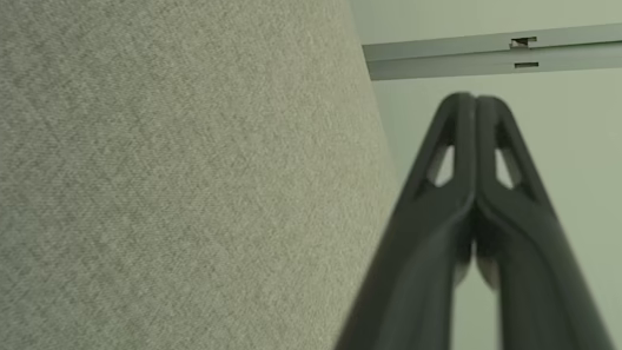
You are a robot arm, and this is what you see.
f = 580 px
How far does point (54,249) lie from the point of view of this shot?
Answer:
The depth is 0.184 m.
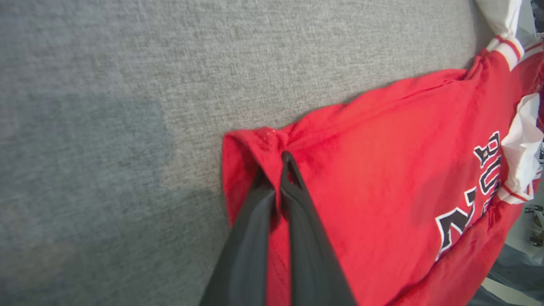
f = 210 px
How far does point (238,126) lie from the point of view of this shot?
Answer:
The depth is 0.086 m.
